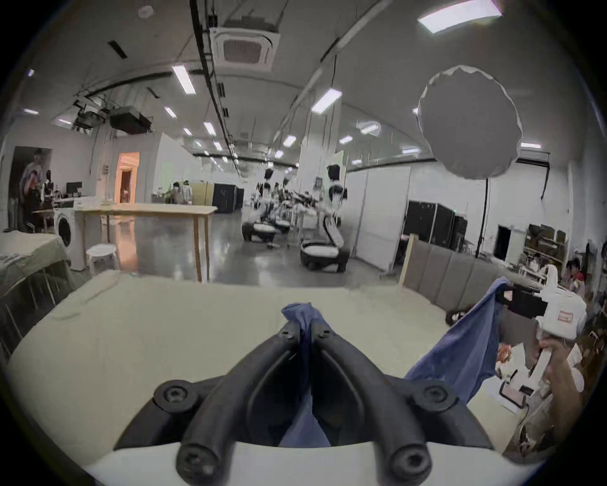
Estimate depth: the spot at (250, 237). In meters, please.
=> 3.570 meters
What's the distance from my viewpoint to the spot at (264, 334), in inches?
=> 22.4 inches
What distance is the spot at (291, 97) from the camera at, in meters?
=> 5.293 meters
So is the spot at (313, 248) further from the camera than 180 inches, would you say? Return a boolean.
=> false
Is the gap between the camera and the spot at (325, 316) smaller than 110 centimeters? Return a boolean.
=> true
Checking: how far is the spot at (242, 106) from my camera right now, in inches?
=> 237.4 inches
